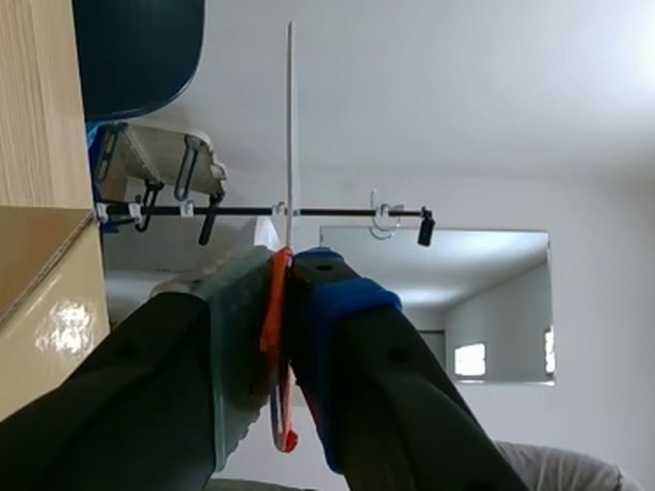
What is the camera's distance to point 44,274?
185 millimetres

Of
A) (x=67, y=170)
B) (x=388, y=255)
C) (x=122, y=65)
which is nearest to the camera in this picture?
(x=67, y=170)

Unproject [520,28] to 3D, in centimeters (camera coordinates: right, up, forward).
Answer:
(45.6, 51.2, 160.9)

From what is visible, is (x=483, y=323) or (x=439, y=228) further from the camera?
(x=483, y=323)

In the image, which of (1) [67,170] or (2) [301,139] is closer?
(1) [67,170]

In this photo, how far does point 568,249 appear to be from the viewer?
8.296ft

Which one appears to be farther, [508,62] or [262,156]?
[262,156]

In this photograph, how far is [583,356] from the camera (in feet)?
8.064

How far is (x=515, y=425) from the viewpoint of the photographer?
7.981ft

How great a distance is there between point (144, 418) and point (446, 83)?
1.892m

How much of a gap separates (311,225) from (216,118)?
0.618 metres

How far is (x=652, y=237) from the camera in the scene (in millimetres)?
2521

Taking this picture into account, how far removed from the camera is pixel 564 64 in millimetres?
1751

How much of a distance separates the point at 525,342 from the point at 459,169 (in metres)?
0.734

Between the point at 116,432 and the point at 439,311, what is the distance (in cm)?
316.0

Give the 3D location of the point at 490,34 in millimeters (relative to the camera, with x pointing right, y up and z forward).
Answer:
(392, 508, 1640)

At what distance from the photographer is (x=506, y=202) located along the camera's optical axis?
2.567 m

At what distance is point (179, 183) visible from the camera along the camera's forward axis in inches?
78.64

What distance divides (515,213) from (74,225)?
2.478 m

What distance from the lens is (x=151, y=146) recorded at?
217.3 cm

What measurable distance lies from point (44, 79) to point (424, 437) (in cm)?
42.8

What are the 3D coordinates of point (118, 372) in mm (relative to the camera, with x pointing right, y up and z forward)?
(-25, -15, 83)

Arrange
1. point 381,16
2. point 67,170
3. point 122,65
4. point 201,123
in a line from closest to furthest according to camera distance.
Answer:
1. point 67,170
2. point 122,65
3. point 381,16
4. point 201,123
